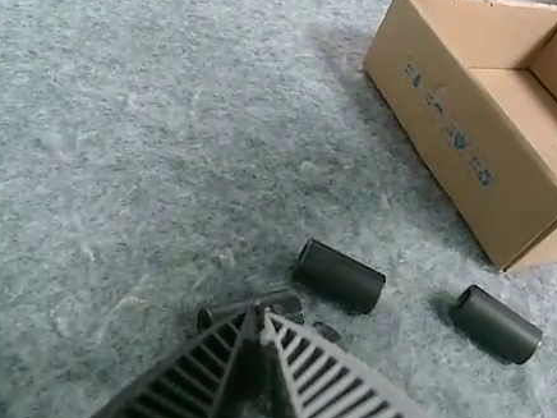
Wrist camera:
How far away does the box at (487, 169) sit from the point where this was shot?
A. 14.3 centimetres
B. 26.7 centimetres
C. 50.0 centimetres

B. 26.7 centimetres

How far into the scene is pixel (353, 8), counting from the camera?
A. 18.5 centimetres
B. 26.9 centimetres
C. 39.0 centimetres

C. 39.0 centimetres

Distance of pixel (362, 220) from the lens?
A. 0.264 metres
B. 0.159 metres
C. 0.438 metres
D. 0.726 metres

A. 0.264 metres

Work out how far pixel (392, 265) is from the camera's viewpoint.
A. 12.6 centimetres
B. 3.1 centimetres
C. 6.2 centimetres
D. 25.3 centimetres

D. 25.3 centimetres

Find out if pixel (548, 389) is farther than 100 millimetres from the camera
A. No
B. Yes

B. Yes

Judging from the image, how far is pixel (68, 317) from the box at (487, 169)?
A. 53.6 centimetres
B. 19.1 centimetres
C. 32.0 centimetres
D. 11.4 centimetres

B. 19.1 centimetres

